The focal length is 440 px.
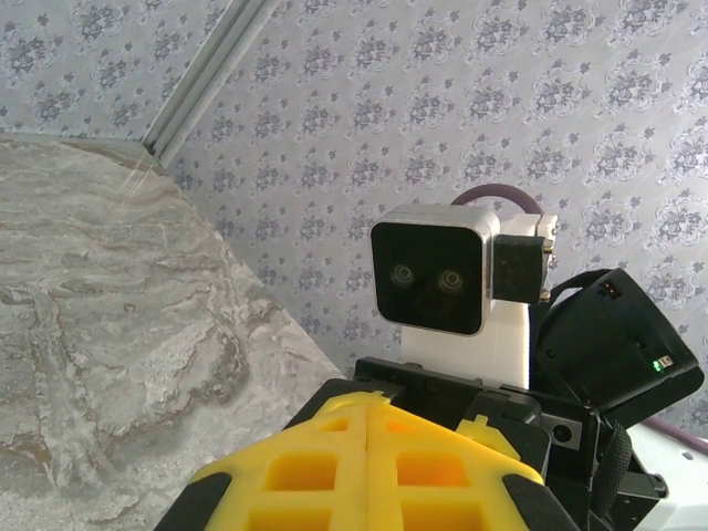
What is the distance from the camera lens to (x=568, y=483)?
14.8 centimetres

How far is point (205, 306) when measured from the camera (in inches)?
22.38

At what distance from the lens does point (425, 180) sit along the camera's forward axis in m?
0.652

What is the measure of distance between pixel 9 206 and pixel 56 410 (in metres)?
0.242

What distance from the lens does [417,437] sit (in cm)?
7.4

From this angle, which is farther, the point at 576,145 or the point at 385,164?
the point at 385,164

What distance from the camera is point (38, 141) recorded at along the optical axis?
55.5cm

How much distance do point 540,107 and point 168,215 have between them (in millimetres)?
548

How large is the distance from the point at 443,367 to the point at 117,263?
0.472 metres

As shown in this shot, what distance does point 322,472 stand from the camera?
0.071 metres

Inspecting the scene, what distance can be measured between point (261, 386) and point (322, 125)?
40.4 centimetres

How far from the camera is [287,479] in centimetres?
7.1

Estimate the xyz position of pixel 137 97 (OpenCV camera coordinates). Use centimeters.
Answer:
(-34.5, -26.2, 66.9)

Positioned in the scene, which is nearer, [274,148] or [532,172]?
[532,172]

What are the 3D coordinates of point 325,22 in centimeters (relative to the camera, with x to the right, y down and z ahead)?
(-5.1, -36.7, 64.9)

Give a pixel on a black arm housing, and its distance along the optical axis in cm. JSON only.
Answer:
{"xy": [608, 344], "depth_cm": 19.9}

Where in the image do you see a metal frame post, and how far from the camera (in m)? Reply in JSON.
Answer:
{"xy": [205, 72], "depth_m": 0.704}

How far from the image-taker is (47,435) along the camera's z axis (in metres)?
0.346

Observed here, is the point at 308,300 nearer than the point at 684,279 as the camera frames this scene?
No
